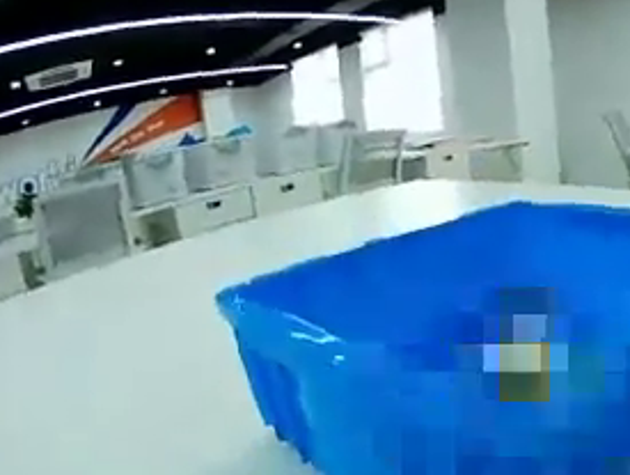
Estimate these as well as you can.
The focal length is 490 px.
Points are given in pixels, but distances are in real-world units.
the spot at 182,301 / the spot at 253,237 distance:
0.29 meters
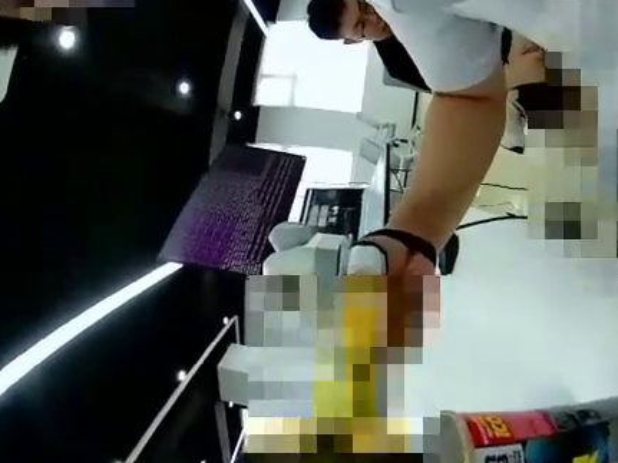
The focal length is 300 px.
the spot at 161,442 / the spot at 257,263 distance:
3.61 meters
